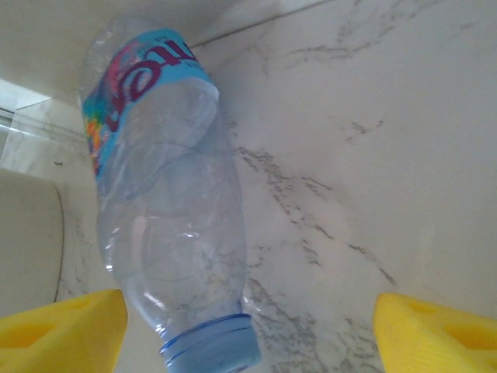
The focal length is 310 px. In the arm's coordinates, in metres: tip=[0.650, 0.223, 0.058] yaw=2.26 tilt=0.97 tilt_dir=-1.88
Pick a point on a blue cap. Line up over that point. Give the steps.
Blue cap: pixel (220, 345)
Where the gripper would land: (304, 304)
Error right in the picture ≈ -0.006 m
Error up in the picture ≈ -0.011 m
Picture right, in the arm's axes = (cos(yaw), sin(yaw)) = (cos(2.26), sin(2.26)) = (-0.636, 0.772)
Picture up, in the arm's axes = (-sin(yaw), cos(yaw)) = (-0.772, -0.636)
Move = error right * picture right + error up * picture up = -0.006 * (-0.636, 0.772) + (-0.011) * (-0.772, -0.636) = (0.012, 0.002) m
New position = tip + move = (0.650, 0.223) + (0.012, 0.002) = (0.662, 0.225) m
Distance to move = sqrt(0.012^2 + 0.002^2) = 0.012 m
Already lined up (within 0.02 m)? 0.012 < 0.02, so yes
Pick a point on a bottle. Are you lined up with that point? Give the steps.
Bottle: pixel (172, 229)
Where the gripper would land: (304, 304)
Error right in the picture ≈ -0.032 m
Error up in the picture ≈ 0.027 m
Picture right, in the arm's axes = (cos(yaw), sin(yaw)) = (cos(2.26), sin(2.26)) = (-0.636, 0.772)
Picture up, in the arm's axes = (-sin(yaw), cos(yaw)) = (-0.772, -0.636)
Move = error right * picture right + error up * picture up = -0.032 * (-0.636, 0.772) + 0.027 * (-0.772, -0.636) = (0.000, -0.042) m
New position = tip + move = (0.650, 0.223) + (0.000, -0.042) = (0.650, 0.181) m
Distance to move = sqrt(0.000^2 + (-0.042)^2) = 0.042 m
Lined up (within 0.02 m)? 0.042 >= 0.02, so no
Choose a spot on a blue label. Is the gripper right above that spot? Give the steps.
Blue label: pixel (156, 58)
Where the gripper would land: (304, 304)
Error right in the picture ≈ -0.045 m
Error up in the picture ≈ 0.109 m
Picture right, in the arm's axes = (cos(yaw), sin(yaw)) = (cos(2.26), sin(2.26)) = (-0.636, 0.772)
Picture up, in the arm's axes = (-sin(yaw), cos(yaw)) = (-0.772, -0.636)
Move = error right * picture right + error up * picture up = -0.045 * (-0.636, 0.772) + 0.109 * (-0.772, -0.636) = (-0.056, -0.104) m
New position = tip + move = (0.650, 0.223) + (-0.056, -0.104) = (0.594, 0.119) m
Distance to move = sqrt((-0.056)^2 + (-0.104)^2) = 0.118 m
Lined up (within 0.02 m)? 0.118 >= 0.02, so no
